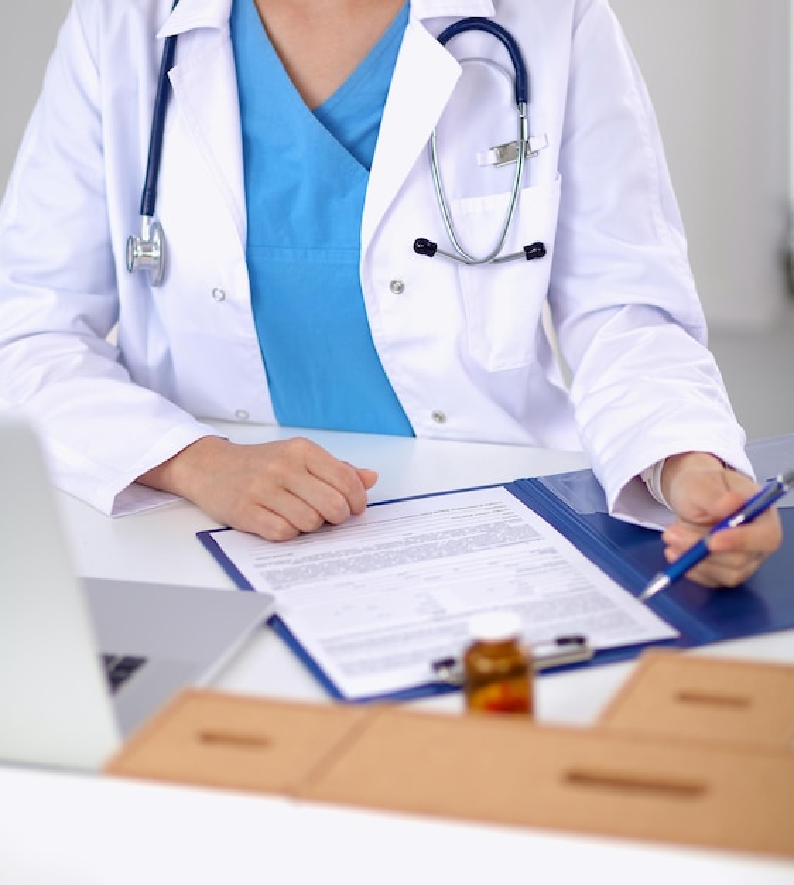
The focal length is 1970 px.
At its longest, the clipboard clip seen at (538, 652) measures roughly ten centimetres.
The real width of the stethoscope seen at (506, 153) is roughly thirty-three centimetres.
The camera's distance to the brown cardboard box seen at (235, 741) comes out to one hundred four centimetres.
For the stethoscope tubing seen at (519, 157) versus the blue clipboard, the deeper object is the stethoscope tubing.
